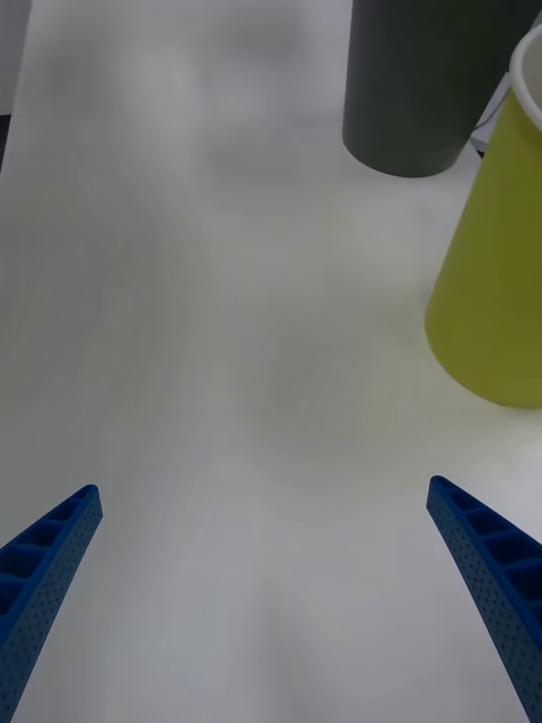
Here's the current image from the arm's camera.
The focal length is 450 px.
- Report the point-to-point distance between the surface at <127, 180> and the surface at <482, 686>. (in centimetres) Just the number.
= 58.3
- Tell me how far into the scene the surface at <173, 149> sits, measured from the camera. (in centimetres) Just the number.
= 56.5
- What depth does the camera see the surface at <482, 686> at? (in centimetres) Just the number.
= 28.6
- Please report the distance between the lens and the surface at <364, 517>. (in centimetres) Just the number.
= 34.0
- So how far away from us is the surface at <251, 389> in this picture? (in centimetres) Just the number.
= 39.4
